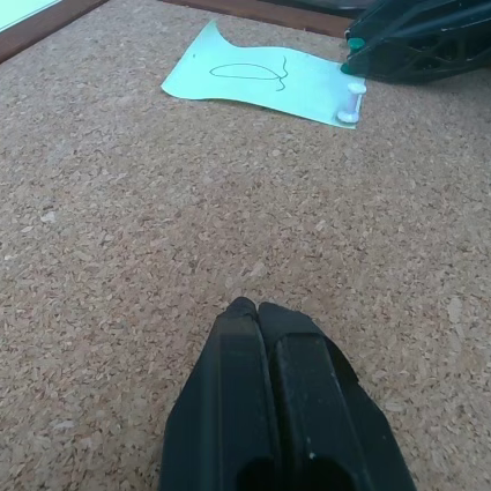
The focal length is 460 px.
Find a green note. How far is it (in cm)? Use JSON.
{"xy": [291, 81], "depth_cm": 17.8}
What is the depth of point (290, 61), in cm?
18.9
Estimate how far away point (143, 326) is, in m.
0.105
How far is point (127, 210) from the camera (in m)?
0.129
